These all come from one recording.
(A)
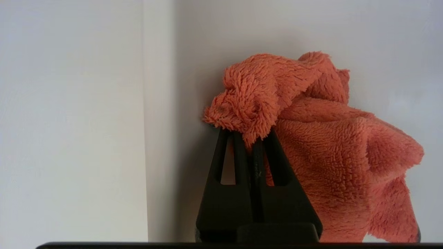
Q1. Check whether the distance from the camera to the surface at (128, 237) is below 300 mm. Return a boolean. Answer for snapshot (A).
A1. true

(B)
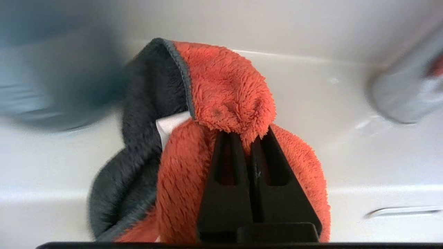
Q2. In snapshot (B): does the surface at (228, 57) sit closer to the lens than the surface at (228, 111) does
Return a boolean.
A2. false

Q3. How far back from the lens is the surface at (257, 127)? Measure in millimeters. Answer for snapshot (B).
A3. around 117 mm

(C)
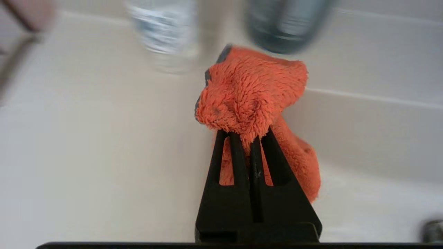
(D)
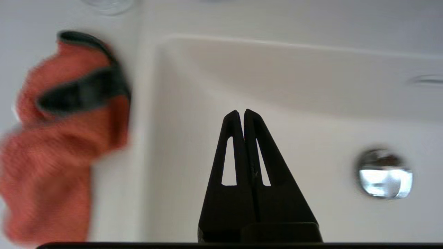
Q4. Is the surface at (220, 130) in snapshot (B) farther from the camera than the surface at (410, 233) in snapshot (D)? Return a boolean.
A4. false

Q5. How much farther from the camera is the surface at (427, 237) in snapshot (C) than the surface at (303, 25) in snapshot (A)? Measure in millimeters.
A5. 108 mm

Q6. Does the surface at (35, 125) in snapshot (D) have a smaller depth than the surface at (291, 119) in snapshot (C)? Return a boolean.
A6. true

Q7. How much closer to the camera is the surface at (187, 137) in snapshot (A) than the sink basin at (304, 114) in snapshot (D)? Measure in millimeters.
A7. 149 mm

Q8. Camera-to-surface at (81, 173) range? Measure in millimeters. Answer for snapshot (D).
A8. around 212 mm

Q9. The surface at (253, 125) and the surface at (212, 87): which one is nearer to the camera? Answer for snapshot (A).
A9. the surface at (253, 125)

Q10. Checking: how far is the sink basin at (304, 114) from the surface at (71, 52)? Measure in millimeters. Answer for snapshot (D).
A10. around 273 mm

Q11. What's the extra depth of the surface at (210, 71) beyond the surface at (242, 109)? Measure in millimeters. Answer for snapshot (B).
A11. around 24 mm

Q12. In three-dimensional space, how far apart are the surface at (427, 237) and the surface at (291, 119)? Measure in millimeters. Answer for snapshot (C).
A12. around 196 mm

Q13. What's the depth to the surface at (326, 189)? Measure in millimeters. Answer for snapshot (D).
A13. around 278 mm

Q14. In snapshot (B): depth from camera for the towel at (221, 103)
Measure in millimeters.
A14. around 131 mm

